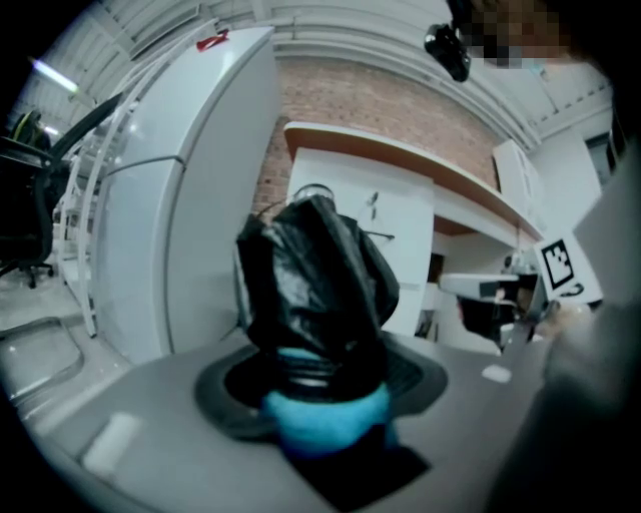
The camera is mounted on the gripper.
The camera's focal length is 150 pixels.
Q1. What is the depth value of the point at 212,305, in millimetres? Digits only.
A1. 511

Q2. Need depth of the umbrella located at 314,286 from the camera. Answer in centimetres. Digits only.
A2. 6.2

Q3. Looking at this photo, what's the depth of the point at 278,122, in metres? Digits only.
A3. 0.805

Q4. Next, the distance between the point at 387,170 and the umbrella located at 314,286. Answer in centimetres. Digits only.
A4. 33.3

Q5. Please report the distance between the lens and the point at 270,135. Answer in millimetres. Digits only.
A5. 733

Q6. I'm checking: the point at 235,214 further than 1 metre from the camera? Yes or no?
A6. no

